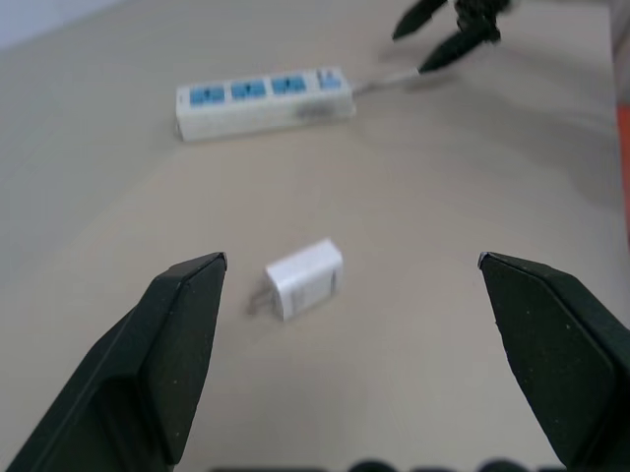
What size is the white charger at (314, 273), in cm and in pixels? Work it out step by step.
Real size ≈ 4.6 cm
Edges: (272, 294), (342, 260)
Size in the image = √((342 − 272)² + (294 − 260)²) = 78 px
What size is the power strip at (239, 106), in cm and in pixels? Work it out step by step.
Real size ≈ 16.6 cm
Edges: (176, 115), (351, 91)
Size in the image = √((351 − 176)² + (115 − 91)²) = 177 px
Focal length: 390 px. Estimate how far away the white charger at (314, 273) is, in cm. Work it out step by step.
Distance = focal length × real size / size in the image = 390 × 4.6 / 78 = 23.0 cm
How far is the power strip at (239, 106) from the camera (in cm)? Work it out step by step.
Distance = focal length × real size / size in the image = 390 × 16.6 / 177 = 36.6 cm
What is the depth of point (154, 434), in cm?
6.4
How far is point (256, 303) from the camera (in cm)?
25.5
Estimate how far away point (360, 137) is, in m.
0.37
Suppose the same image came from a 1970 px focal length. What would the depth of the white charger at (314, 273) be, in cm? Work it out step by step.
Distance = focal length × real size / size in the image = 1970 × 4.6 / 78 = 116.2 cm
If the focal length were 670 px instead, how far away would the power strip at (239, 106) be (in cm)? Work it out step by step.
Distance = focal length × real size / size in the image = 670 × 16.6 / 177 = 62.8 cm
